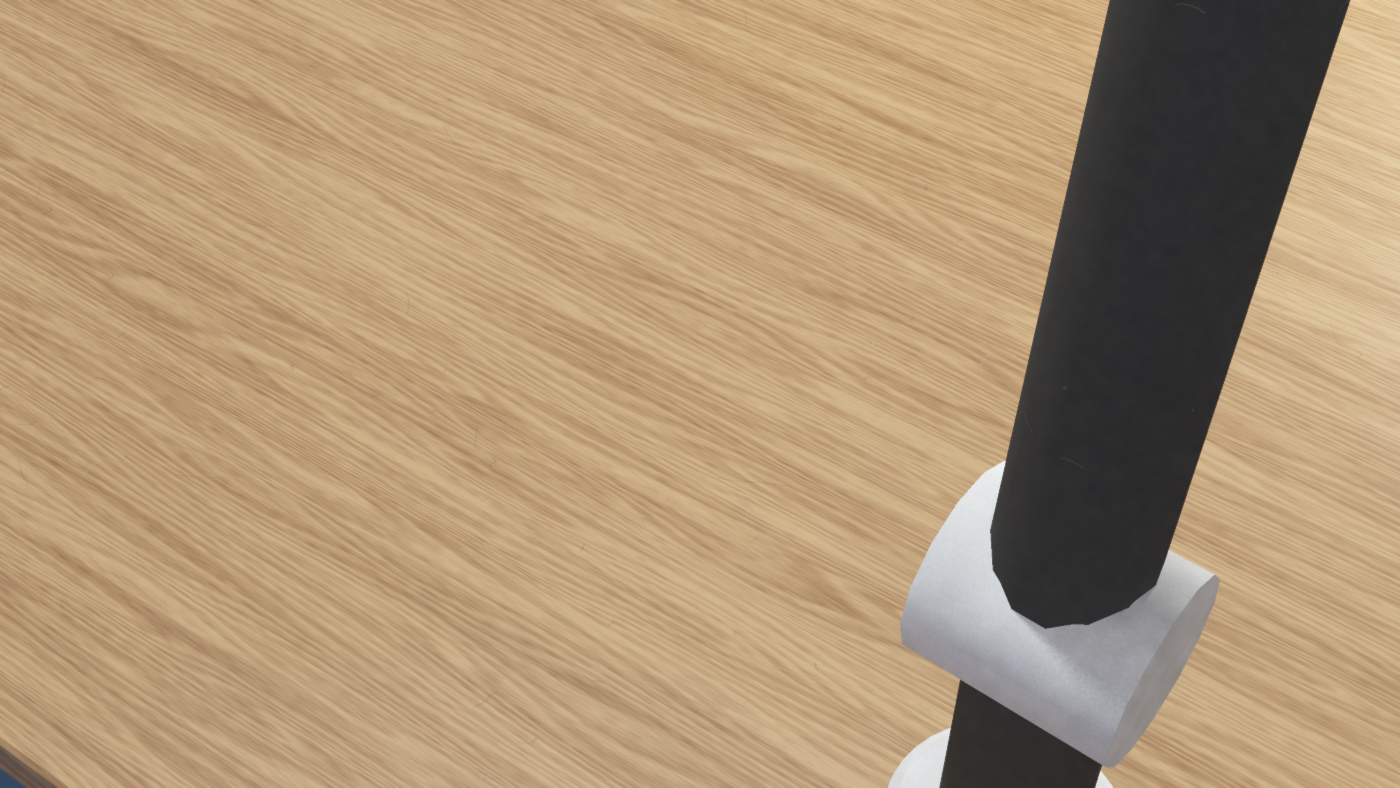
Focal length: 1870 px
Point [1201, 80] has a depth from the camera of 0.399 metres.
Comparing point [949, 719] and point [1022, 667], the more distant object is point [949, 719].
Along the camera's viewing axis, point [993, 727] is 0.575 metres out.
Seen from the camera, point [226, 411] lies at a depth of 0.825 metres.
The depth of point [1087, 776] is 0.592 metres.
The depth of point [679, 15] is 1.031 metres.
